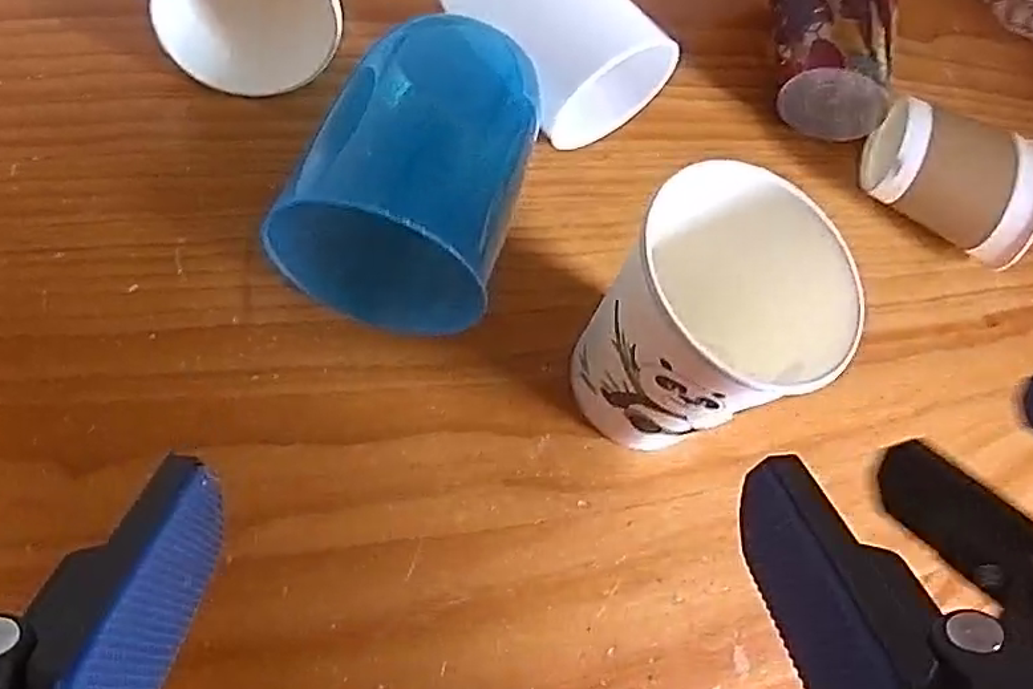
Input: Turn this picture upside down. Is the white cup @ (x=600, y=57) then on the left or right of the blue cup @ (x=379, y=159)?
Output: left
Input: If someone said the white cup @ (x=600, y=57) is to the right of the blue cup @ (x=379, y=159) in this photo, would they be right?
Output: yes
